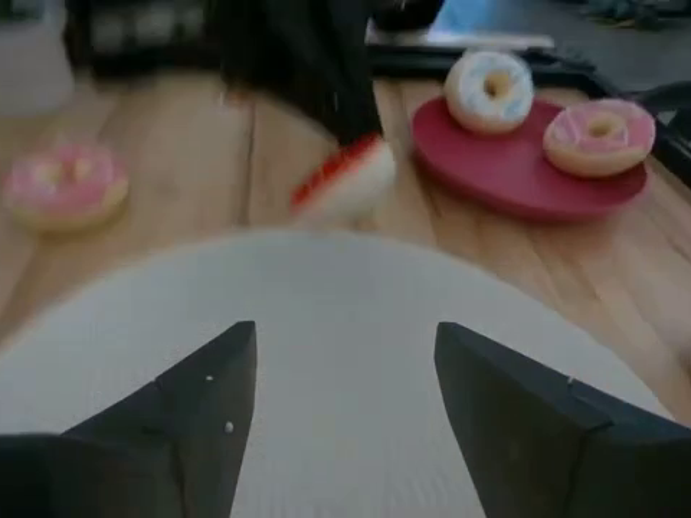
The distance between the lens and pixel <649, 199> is 41.4 centimeters.
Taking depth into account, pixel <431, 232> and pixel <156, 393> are 29.6 centimeters apart.
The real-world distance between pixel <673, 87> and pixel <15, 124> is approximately 63.6 centimeters.
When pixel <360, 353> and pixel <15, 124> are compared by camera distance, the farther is pixel <15, 124>.
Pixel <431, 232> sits 34.6 centimeters from the camera.
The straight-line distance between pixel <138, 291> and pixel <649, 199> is 41.2 centimeters.
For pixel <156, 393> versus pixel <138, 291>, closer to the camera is pixel <156, 393>.
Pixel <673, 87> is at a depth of 49.8 centimeters.
